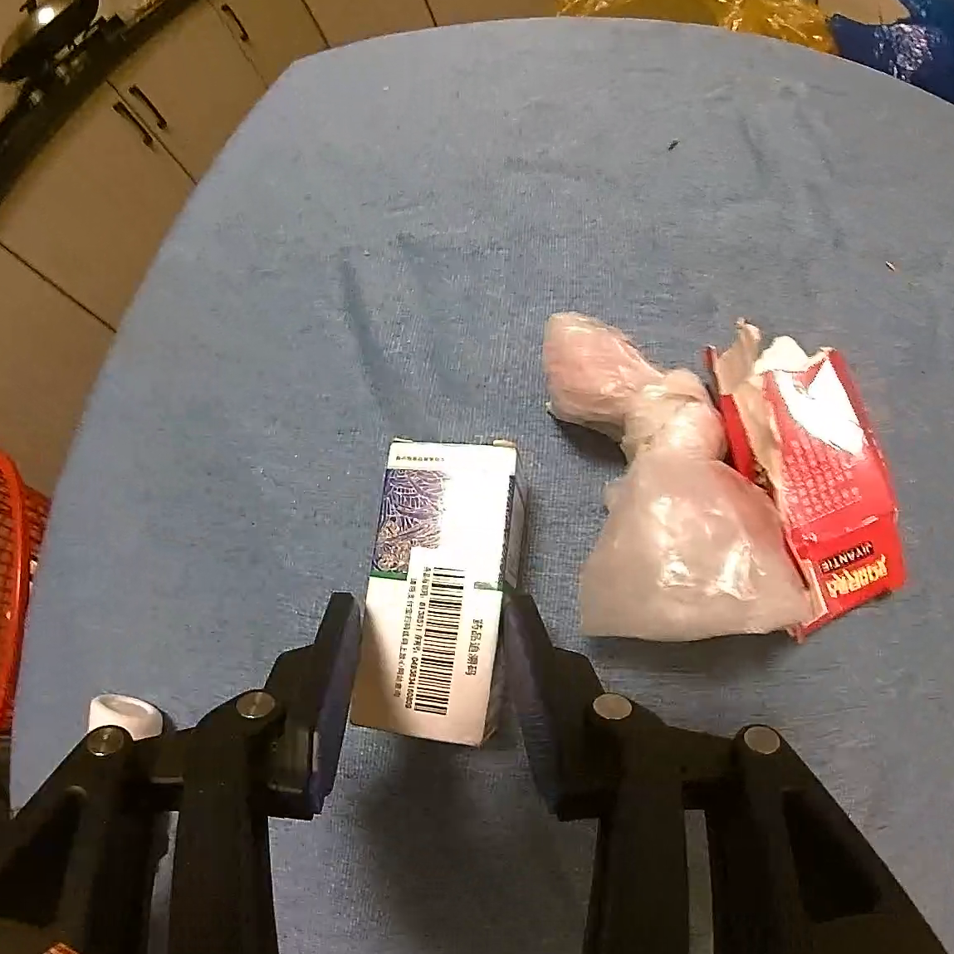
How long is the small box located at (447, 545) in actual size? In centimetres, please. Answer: about 8 centimetres
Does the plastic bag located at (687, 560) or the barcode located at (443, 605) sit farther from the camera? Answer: the barcode
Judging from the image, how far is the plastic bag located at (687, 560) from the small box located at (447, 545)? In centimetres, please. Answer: about 6 centimetres
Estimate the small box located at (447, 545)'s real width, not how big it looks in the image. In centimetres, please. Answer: about 3 centimetres
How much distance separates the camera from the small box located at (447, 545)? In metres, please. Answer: about 0.13 metres
